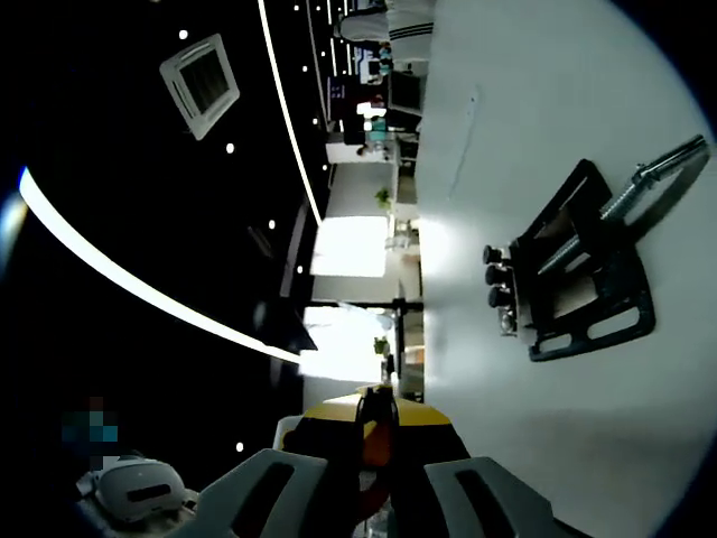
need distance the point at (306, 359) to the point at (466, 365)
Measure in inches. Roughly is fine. About 170 in
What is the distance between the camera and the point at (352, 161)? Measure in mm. About 5269 mm
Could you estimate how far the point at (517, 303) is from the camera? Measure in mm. About 182 mm
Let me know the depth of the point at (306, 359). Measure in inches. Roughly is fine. About 169 in
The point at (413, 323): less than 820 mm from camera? No
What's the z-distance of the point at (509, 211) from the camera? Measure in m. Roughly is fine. About 0.27 m
